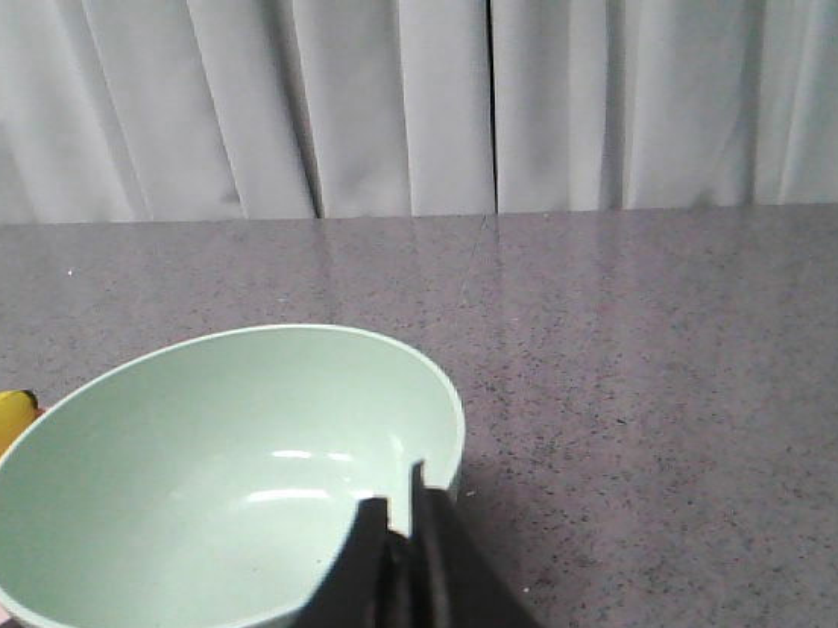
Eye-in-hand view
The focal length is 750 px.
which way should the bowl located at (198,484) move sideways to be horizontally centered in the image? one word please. right
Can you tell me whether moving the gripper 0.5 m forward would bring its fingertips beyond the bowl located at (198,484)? yes
